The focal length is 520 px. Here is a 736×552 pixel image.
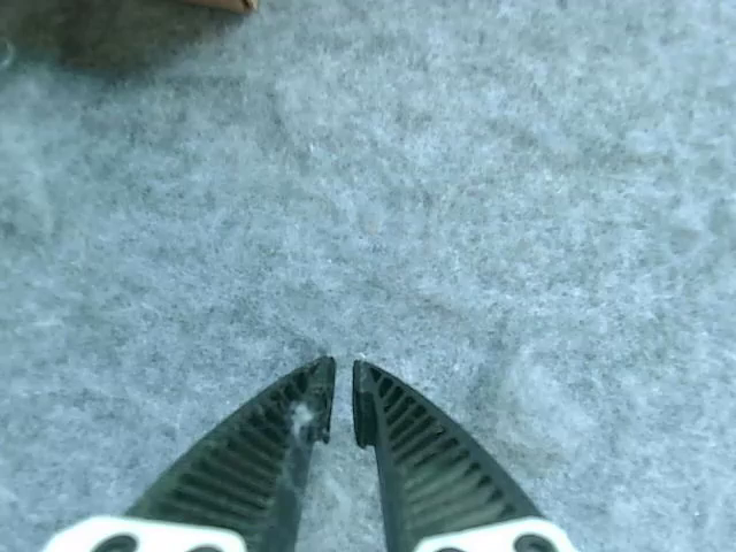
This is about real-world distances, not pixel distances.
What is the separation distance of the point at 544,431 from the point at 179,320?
9.8cm

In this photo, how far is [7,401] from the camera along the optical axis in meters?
0.129

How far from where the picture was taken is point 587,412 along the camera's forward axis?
5.30 inches

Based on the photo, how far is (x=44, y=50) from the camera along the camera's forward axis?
14.2cm

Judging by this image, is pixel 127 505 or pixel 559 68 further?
pixel 559 68

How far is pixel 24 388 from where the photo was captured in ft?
0.425

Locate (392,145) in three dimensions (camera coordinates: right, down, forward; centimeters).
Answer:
(0.3, -3.6, 14.3)

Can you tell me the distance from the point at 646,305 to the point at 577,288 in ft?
0.062

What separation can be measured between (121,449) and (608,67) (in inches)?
6.54

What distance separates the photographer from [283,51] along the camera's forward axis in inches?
5.71

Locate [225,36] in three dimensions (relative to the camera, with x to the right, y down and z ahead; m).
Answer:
(-0.043, -0.067, 0.145)

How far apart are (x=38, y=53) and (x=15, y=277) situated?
0.062 metres

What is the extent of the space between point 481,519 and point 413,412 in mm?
28

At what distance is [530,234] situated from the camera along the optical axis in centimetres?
14.1

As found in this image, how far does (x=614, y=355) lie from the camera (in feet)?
0.450

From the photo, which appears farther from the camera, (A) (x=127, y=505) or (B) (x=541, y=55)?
(B) (x=541, y=55)

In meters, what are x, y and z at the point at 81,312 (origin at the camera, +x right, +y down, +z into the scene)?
(-0.076, 0.009, 0.133)

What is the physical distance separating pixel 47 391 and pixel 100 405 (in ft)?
0.045

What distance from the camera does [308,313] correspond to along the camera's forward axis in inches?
5.33

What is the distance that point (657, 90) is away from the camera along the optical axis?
5.84 inches
